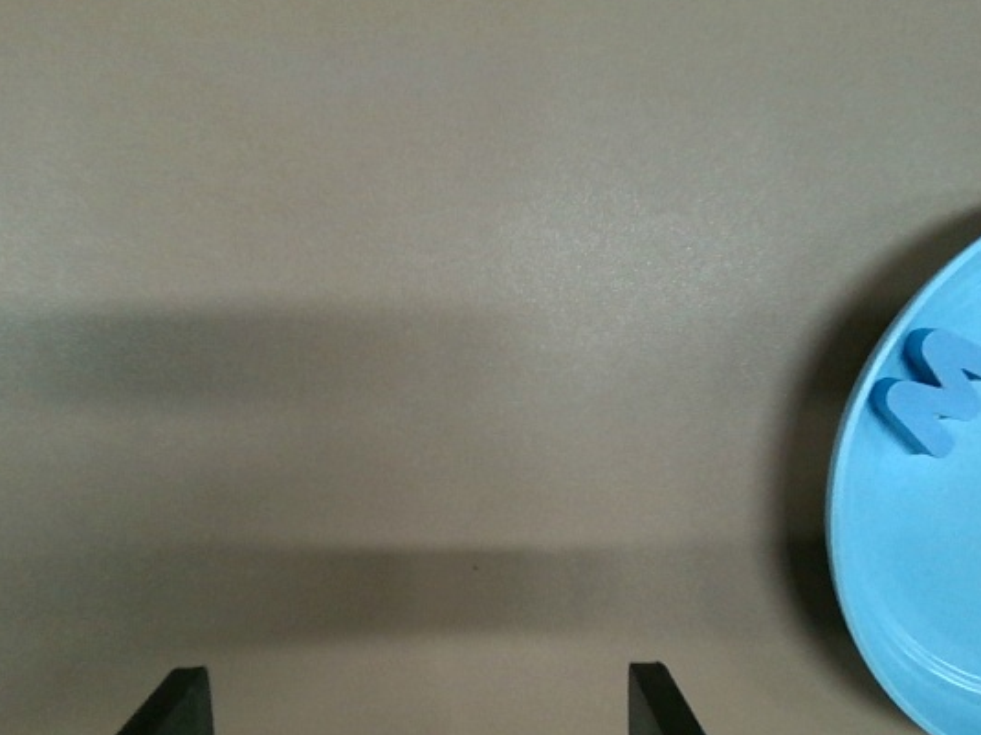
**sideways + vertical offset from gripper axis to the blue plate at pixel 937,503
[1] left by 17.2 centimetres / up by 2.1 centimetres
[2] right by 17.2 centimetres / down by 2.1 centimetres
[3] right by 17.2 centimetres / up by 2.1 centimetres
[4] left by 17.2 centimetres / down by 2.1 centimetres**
3

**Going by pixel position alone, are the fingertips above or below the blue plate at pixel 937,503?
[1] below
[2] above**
1

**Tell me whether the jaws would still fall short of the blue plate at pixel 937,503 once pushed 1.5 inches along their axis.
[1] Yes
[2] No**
1

